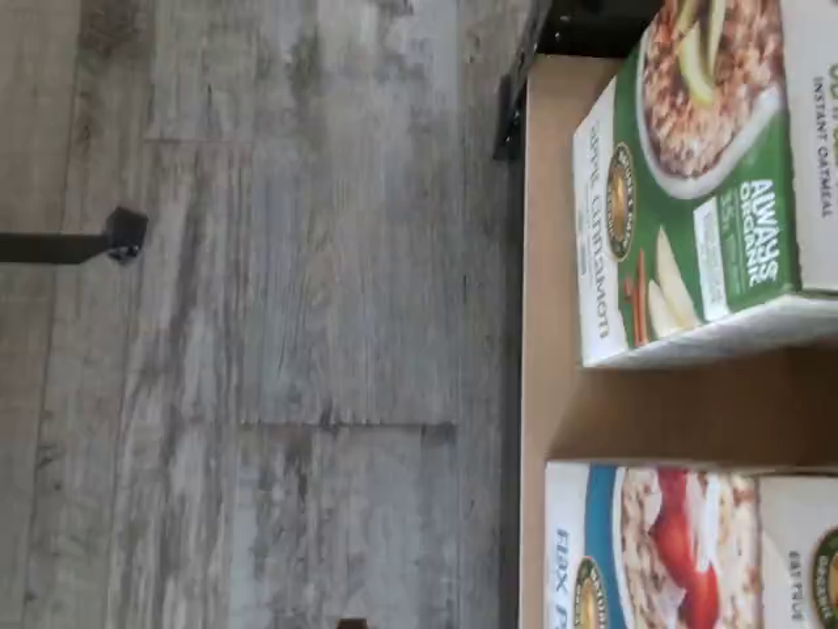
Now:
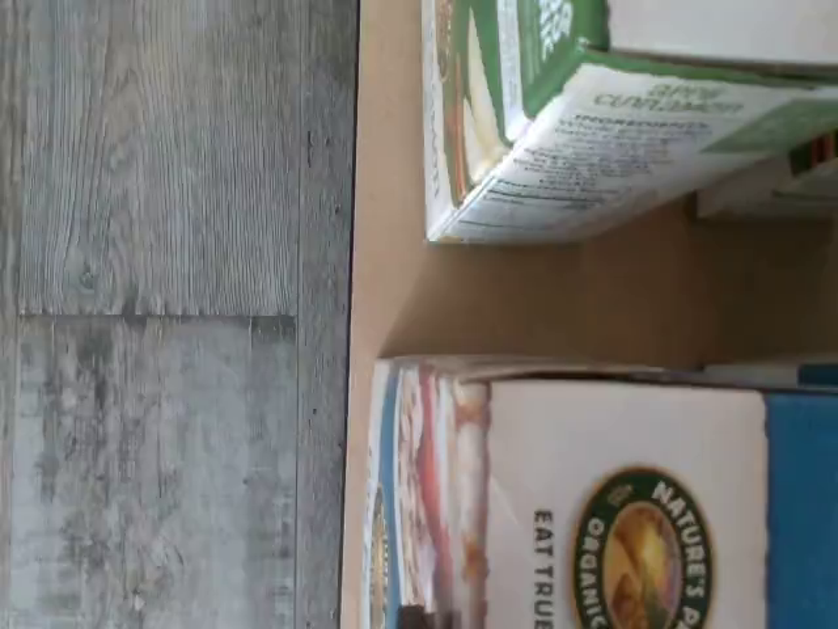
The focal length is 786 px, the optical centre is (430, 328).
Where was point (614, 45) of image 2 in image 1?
[804, 286]
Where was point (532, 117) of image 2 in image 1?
[732, 312]
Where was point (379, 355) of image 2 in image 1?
[546, 458]
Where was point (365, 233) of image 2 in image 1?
[533, 362]
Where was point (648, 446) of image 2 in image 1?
out of view
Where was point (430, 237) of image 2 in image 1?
[585, 365]
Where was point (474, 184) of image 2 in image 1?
[660, 338]
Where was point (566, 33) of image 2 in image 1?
[773, 277]
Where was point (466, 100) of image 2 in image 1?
[654, 282]
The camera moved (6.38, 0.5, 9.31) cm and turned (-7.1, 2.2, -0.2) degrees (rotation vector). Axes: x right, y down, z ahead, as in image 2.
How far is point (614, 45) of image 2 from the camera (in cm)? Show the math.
Same point in image 1: (804, 286)
Lens distortion: small
Without the rotation = (804, 286) rotated by (7.1, -2.2, 0.2) degrees = (773, 190)
Shift in x = 773 - 614 = 159 px
Pixels from centre = 773 - 430 = 343 px
Depth = (focal length · move right - pixels from centre · move ahead) / shift = (786 · 6.38 - 343 · 9.31) / 159 = (5014.68 - 3193.33) / 159 = 1821.35 / 159 = 11.5 cm
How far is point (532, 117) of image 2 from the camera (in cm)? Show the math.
Same point in image 1: (732, 312)
Lens distortion: small
Without the rotation = (732, 312) rotated by (7.1, -2.2, 0.2) degrees = (701, 216)
Shift in x = 701 - 532 = 169 px
Pixels from centre = 701 - 430 = 271 px
Depth = (focal length · move right - pixels from centre · move ahead) / shift = (786 · 6.38 - 271 · 9.31) / 169 = (5014.68 - 2523.01) / 169 = 2491.67 / 169 = 14.7 cm
